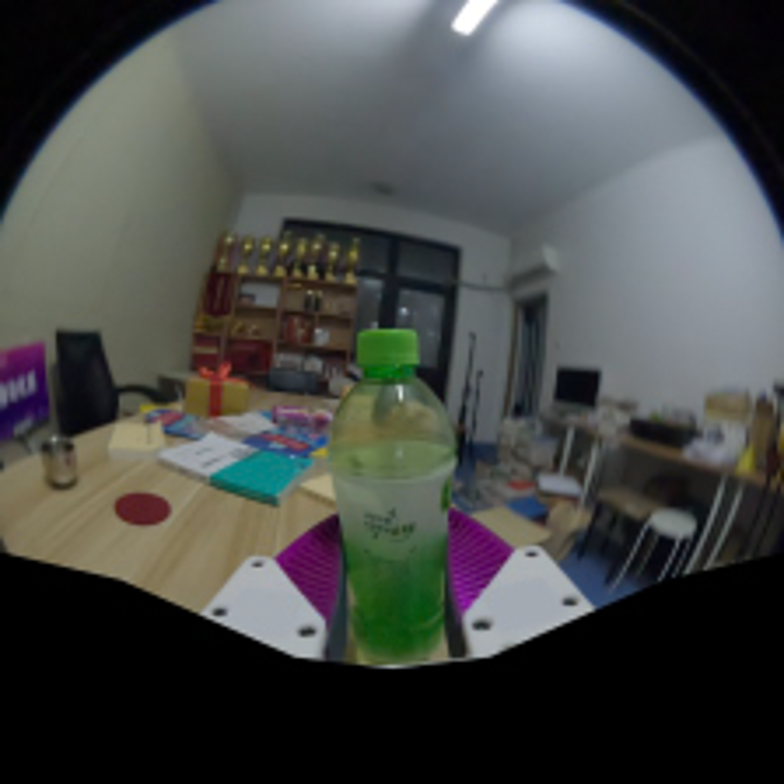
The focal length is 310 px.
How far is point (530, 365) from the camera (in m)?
3.535
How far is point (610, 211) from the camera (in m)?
1.843
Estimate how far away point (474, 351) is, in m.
3.894
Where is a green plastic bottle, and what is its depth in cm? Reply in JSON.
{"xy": [393, 491], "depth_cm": 9.6}
